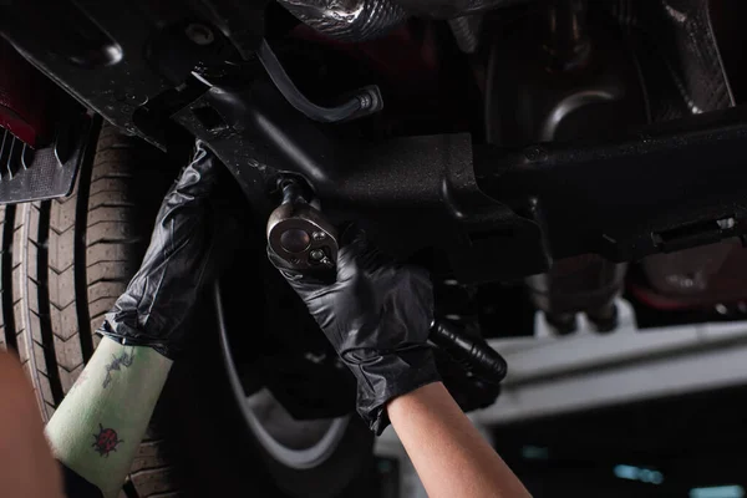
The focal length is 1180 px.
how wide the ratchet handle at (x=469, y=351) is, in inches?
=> About 1.2in
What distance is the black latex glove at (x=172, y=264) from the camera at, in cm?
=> About 105.6cm
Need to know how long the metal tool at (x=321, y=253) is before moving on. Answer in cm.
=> About 23.2cm
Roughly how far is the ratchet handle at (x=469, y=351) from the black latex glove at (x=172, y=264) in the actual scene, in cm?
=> About 28.1cm
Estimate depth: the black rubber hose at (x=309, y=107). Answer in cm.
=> About 98.8cm
